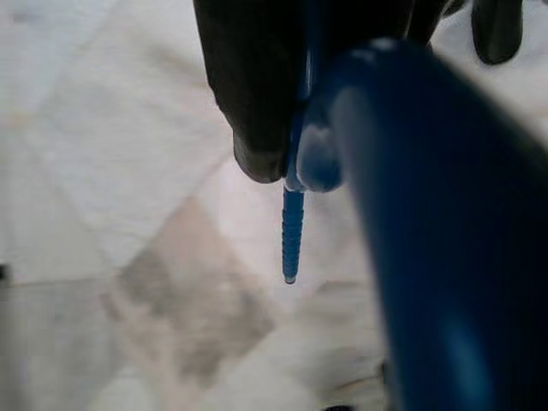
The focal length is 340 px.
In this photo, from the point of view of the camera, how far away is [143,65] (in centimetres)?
62.4

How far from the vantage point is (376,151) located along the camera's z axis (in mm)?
74

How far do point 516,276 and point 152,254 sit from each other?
27.17 inches

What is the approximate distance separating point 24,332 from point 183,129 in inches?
25.03

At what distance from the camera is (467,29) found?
586 millimetres

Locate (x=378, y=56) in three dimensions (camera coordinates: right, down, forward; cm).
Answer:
(2.3, -3.3, 7.3)

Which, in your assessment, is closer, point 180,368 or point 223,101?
point 223,101

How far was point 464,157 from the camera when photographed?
2.77 inches

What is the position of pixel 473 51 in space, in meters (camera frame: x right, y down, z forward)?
(0.349, -0.278, 0.591)

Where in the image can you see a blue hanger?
(428, 241)

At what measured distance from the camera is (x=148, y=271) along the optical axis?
2.275 feet

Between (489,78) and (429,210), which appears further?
(489,78)

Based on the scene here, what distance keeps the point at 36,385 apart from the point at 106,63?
779mm

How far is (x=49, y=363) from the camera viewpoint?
0.812 meters

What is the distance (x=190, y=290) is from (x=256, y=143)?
660mm

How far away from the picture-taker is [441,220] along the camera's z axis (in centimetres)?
6.7

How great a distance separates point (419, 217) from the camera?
0.226 feet

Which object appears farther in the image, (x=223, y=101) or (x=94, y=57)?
(x=94, y=57)
